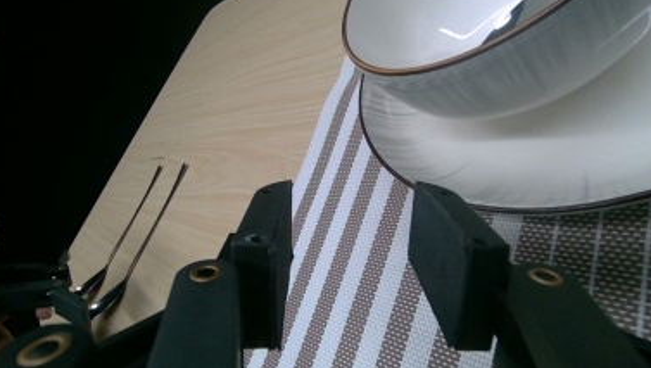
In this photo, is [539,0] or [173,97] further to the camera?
[173,97]

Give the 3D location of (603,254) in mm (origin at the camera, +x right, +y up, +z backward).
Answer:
(92, -24, -127)

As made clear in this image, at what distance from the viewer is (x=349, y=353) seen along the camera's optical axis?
0.171 m

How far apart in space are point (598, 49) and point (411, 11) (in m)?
0.088

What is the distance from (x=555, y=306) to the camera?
0.060m

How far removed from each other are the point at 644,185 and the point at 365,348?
4.67 inches

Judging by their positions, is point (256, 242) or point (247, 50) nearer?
point (256, 242)

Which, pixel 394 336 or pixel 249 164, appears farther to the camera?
pixel 249 164

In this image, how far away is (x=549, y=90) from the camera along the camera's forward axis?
11.7cm

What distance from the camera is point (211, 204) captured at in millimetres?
329

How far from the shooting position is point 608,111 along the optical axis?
0.141m

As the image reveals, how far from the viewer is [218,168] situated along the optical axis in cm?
35.4

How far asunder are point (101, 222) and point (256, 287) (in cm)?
55.6

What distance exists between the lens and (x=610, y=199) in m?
0.109

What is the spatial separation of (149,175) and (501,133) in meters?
0.443

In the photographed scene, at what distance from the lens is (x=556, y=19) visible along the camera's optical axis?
95 millimetres

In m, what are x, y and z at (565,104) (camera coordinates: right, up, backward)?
(0.097, 0.032, -0.153)

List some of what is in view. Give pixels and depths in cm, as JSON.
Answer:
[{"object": "mat", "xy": [356, 320], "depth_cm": 17.7}, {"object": "white plate", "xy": [555, 161], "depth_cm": 14.3}, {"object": "white bowl", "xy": [484, 54], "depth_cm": 10.3}]
